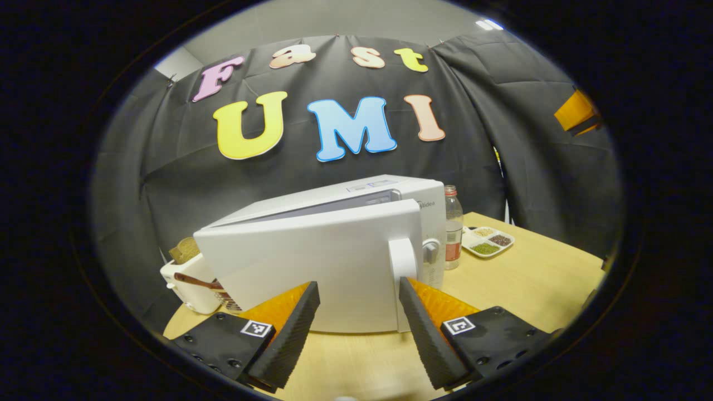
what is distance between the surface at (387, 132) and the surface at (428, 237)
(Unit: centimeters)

63.0 cm.

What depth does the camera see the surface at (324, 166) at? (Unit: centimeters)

68.7 cm.

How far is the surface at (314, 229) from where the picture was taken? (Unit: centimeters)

15.9 cm.

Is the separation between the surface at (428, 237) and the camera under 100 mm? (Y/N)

N.

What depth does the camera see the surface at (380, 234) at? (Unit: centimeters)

16.1 cm.

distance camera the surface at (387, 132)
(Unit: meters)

0.735 m.

